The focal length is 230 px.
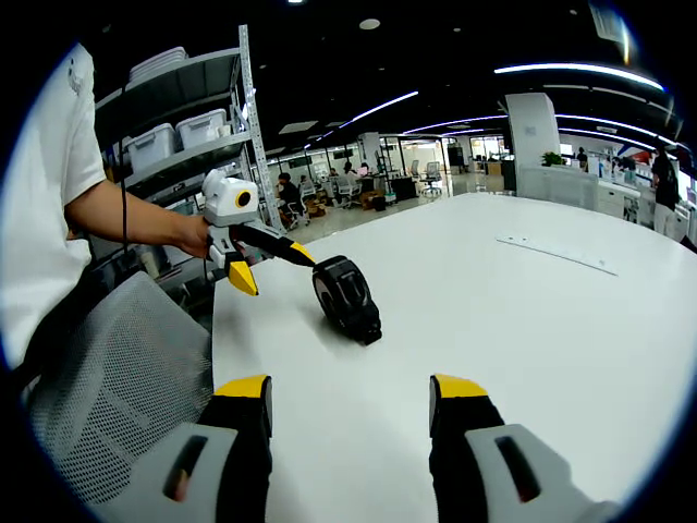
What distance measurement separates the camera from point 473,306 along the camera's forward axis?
0.265 meters

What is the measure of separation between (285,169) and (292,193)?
1801 millimetres

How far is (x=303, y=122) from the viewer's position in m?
4.546

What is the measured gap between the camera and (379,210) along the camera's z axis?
4.523m

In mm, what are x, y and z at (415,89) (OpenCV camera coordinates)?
(1300, -3710, 3562)

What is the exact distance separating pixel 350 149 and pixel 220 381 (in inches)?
239.67

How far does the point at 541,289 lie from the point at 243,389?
364 millimetres

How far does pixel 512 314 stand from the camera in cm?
22.9

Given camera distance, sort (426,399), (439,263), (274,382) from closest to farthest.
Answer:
(426,399)
(274,382)
(439,263)

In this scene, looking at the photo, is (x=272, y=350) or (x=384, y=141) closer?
(x=272, y=350)

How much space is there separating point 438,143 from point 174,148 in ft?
18.963

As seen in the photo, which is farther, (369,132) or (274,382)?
(369,132)

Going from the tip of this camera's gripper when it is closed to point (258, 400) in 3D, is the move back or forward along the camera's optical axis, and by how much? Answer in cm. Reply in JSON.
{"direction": "back", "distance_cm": 4.7}

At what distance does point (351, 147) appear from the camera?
5364 millimetres

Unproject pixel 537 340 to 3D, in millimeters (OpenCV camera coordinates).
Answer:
(199, 76, 180)

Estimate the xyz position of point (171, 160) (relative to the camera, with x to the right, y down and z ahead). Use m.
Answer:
(-0.799, -0.481, 0.697)

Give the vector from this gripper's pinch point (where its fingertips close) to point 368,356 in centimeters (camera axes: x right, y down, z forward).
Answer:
(1.3, 3.1, 10.7)

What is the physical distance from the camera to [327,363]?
23.5 cm

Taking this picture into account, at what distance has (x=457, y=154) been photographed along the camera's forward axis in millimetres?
4933

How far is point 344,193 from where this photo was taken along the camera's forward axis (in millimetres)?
5395

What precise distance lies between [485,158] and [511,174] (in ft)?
3.411

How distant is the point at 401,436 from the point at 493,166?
6301 mm

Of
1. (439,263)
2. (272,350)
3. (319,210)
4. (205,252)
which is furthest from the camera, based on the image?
(319,210)

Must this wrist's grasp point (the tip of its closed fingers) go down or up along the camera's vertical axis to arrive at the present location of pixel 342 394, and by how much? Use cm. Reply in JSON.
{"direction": "down", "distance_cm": 5.5}

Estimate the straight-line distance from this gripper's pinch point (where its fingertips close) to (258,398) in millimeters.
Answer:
63

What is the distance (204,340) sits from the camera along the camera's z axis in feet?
1.009

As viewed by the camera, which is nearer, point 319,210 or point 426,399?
point 426,399
